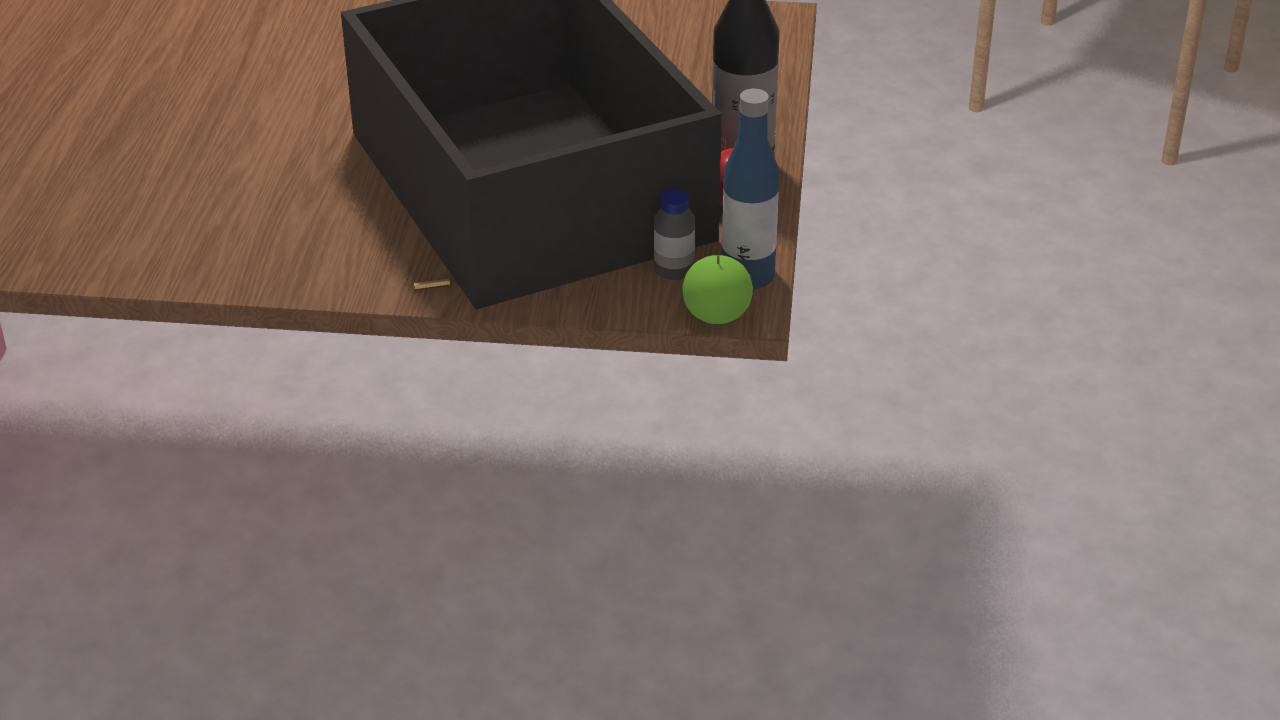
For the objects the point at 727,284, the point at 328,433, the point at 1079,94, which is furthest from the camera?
the point at 1079,94

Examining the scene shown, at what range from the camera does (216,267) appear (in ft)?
7.810

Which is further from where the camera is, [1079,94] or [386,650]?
[1079,94]

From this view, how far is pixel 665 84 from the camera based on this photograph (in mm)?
2399

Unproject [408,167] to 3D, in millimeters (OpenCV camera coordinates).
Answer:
(-264, -220, 2409)

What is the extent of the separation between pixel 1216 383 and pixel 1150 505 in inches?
12.97

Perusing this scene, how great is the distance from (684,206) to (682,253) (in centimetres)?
5.7

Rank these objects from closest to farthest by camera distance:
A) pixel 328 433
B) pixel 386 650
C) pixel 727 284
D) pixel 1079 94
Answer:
pixel 727 284
pixel 386 650
pixel 328 433
pixel 1079 94

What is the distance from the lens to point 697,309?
226.3 cm

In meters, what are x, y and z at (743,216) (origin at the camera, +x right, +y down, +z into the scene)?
(0.112, -0.155, 2.285)

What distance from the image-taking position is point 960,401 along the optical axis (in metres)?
3.333

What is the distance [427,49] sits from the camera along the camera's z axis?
8.403ft

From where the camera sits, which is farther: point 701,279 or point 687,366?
point 687,366

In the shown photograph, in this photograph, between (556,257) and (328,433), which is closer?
(556,257)

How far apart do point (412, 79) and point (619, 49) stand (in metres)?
0.266

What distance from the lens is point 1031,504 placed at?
314.3 centimetres

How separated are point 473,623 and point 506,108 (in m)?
0.755

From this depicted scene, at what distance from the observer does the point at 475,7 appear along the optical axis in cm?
255.7

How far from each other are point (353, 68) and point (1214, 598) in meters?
1.423

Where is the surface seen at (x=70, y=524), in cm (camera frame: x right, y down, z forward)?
(-84.1, 24.3, 311.7)

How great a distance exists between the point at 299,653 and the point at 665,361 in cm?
82.4

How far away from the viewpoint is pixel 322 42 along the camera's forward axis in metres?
2.777

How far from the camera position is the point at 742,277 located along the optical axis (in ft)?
7.417
